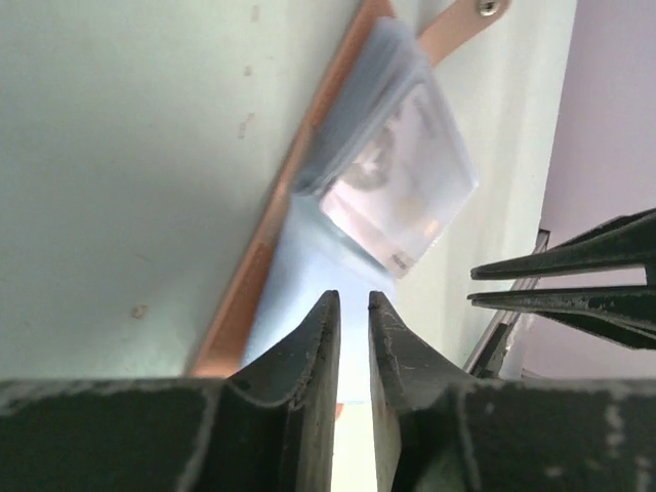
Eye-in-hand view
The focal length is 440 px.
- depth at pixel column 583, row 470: 1.1 inches
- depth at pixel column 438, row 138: 6.6 inches
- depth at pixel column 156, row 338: 4.8 inches
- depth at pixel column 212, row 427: 1.3 inches
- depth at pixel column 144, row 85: 4.0 inches
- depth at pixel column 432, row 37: 7.8 inches
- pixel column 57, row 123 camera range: 3.6 inches
